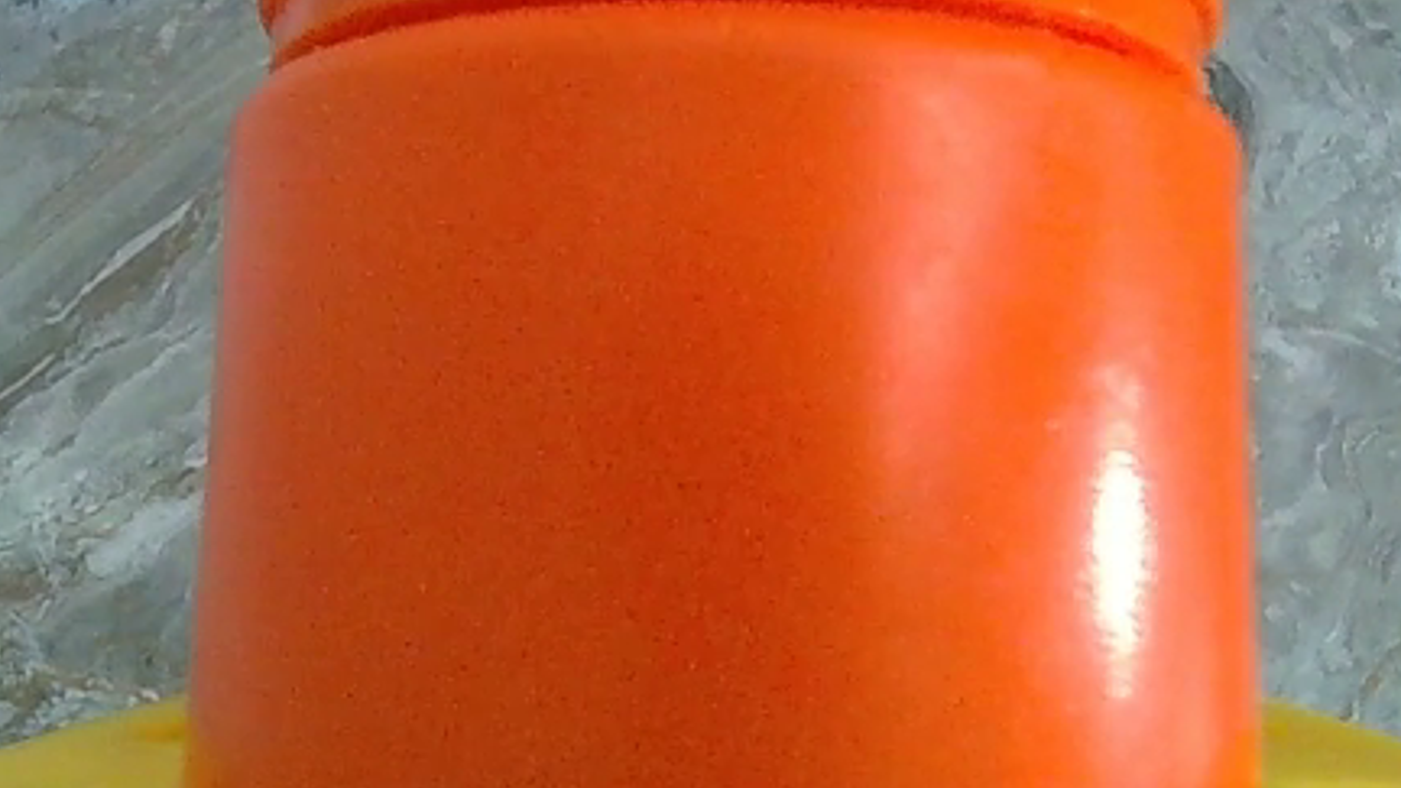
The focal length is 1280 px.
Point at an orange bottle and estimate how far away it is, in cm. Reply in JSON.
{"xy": [724, 582], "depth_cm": 4.6}
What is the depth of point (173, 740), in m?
0.074
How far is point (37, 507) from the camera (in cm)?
36.5
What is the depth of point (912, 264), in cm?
4.7
